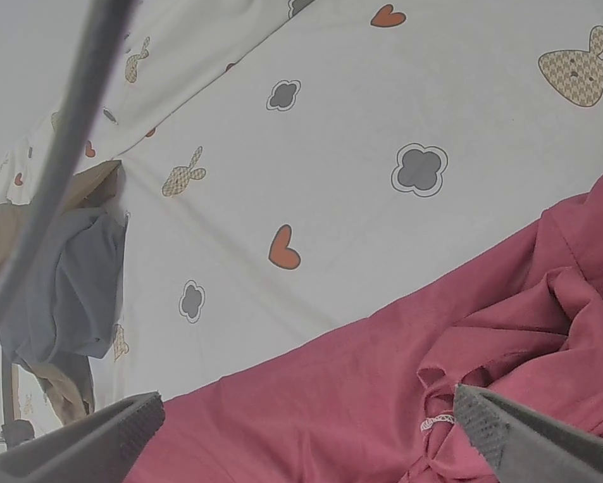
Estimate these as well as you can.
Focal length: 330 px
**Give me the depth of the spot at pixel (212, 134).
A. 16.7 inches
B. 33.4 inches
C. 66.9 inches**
A

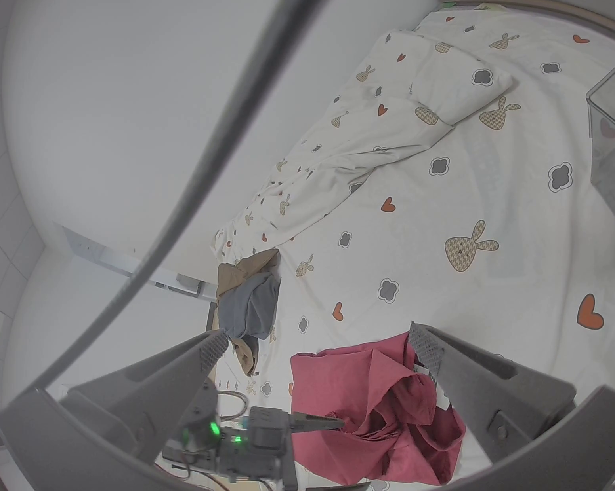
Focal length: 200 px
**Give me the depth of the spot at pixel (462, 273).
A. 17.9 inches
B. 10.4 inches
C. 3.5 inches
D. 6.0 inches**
B

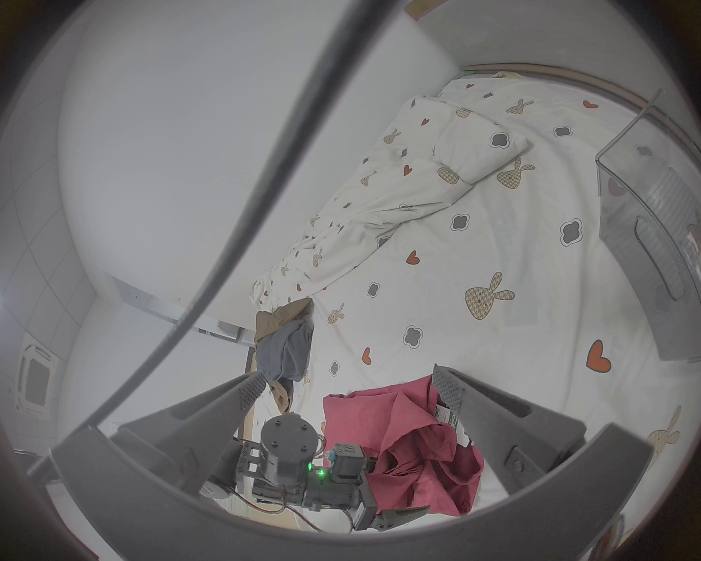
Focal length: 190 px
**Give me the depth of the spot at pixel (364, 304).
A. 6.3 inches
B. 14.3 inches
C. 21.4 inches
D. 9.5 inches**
C

